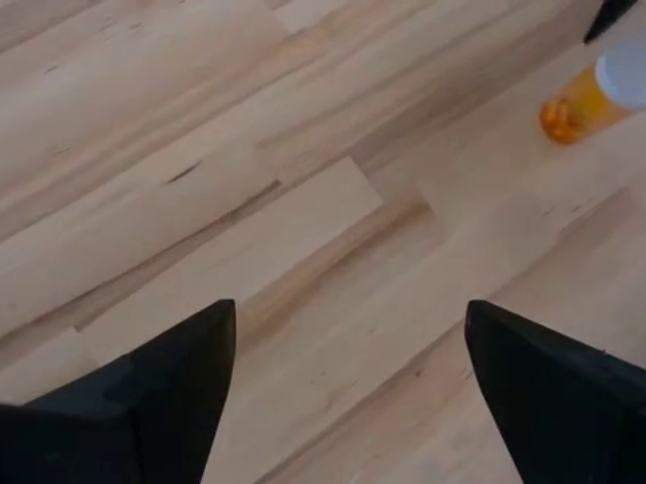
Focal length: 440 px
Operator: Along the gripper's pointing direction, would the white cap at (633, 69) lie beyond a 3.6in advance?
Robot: Yes.
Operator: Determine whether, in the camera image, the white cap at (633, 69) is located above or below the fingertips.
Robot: The white cap at (633, 69) appears above the fingertips in the camera image.
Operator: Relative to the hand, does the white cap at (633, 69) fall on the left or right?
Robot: Should be right.
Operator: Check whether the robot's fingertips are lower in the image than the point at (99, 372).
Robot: No.
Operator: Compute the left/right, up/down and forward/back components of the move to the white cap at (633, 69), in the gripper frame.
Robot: The gripper should go 7.1in to the right, 2.6in up and 7.4in forward.
